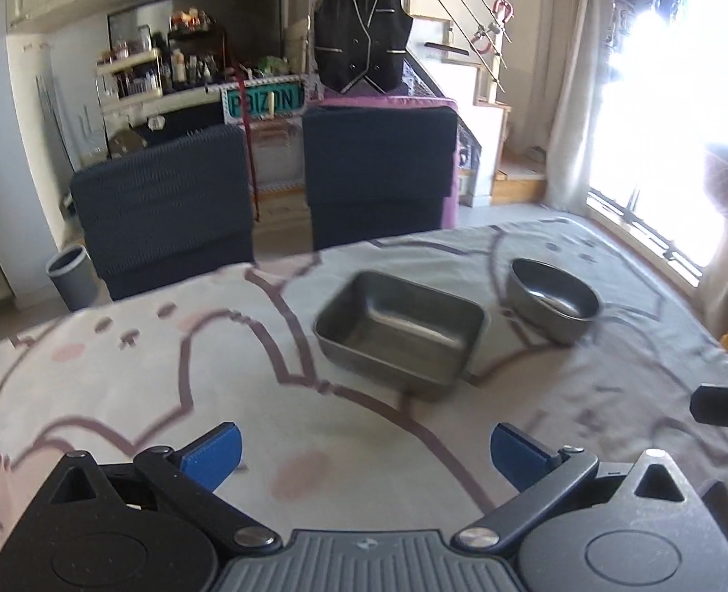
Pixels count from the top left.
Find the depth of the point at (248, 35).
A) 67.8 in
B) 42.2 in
A) 67.8 in
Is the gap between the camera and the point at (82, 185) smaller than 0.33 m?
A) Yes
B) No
B) No
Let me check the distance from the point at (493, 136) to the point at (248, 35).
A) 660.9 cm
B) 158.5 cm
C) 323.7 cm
B) 158.5 cm
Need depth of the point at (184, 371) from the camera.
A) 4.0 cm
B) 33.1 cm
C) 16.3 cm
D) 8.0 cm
B) 33.1 cm
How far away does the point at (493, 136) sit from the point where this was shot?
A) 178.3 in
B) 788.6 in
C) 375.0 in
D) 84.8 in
D) 84.8 in
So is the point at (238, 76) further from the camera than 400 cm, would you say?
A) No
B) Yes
A) No
